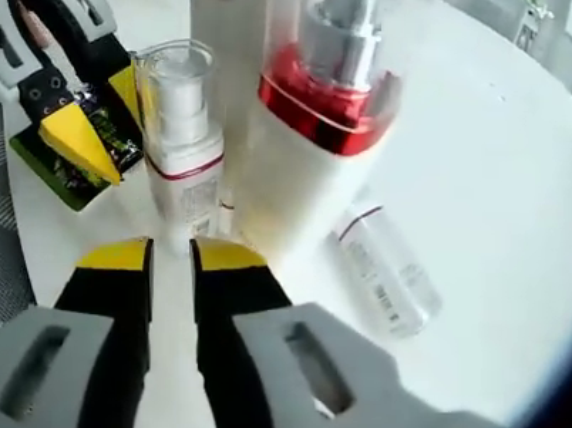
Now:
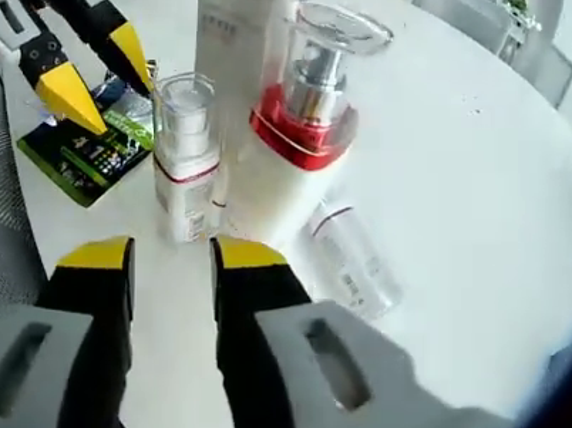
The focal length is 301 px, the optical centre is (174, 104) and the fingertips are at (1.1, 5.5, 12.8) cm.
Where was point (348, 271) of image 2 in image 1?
[380, 282]
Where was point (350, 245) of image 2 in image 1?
[381, 251]
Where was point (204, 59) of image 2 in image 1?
[199, 23]
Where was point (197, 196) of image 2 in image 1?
[199, 197]
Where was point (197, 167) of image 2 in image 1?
[195, 158]
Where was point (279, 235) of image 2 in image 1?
[303, 242]
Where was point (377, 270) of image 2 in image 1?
[414, 280]
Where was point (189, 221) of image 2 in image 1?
[192, 227]
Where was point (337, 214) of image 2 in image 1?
[367, 214]
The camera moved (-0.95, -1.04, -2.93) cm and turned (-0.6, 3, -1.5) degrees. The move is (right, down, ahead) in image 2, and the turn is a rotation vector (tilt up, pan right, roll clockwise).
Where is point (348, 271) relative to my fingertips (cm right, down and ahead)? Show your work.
In image 1: (380, 282)
Lens distortion: too large to triangulate
Depth by eye ≈ 14.8 cm
Right of the camera ≈ 11.3 cm
Down from the camera ≈ 10.8 cm
From the fingertips = (right, down, depth) − fingertips = (11.3, 10.8, 14.8) − (1.1, 5.5, 12.8) = (10.2, 5.3, 2.0) cm
Between the fingers? no
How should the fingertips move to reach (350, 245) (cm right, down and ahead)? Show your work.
In image 1: (381, 251)
Lens distortion: too large to triangulate
Depth by eye ≈ 15.6 cm
Right of the camera ≈ 11.6 cm
Down from the camera ≈ 9.2 cm
From the fingertips = (right, down, depth) − fingertips = (11.6, 9.2, 15.6) − (1.1, 5.5, 12.8) = (10.5, 3.7, 2.8) cm
Between the fingers? no
